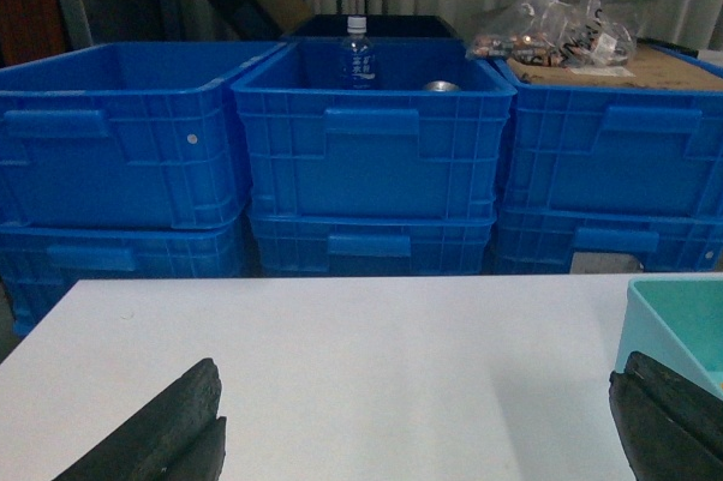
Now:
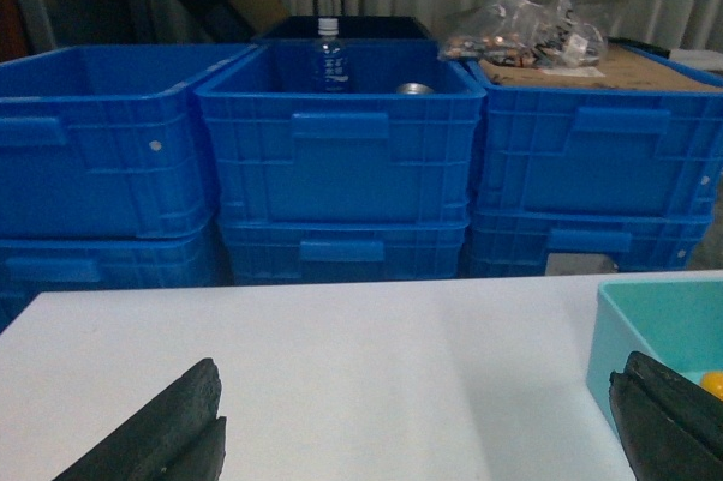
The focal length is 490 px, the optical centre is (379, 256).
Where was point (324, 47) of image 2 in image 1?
[353, 45]
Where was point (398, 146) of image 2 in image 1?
[427, 143]
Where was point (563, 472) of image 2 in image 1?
[591, 465]
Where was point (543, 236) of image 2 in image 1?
[569, 235]
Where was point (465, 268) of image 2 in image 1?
[490, 264]
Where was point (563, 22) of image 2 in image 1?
[593, 21]
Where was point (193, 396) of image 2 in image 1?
on the gripper
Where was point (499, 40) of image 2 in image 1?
[527, 39]
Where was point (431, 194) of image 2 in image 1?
[459, 191]
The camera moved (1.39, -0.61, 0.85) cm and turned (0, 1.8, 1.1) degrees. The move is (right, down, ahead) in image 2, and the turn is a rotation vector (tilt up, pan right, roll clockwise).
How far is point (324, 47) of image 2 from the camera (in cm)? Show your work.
In image 1: (353, 45)
Lens distortion: small
Without the rotation = (353, 45) rotated by (0, -1.8, -1.1) degrees = (333, 45)
Parallax in x = 333 - 324 = 9 px, too small to triangulate
Estimated depth ≈ 80.4 cm
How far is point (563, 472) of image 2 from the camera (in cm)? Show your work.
In image 1: (591, 465)
Lens distortion: small
Without the rotation = (591, 465) rotated by (0, -1.8, -1.1) degrees = (577, 458)
Parallax in x = 577 - 563 = 14 px
Pixels from centre = 577 - 379 = 198 px
Depth = (focal length · move right - pixels from centre · move ahead) / parallax = (490 · 1.39 - 198 · 0.85) / 14 = (681.1 - 168.3) / 14 = 512.8 / 14 = 36.6 cm
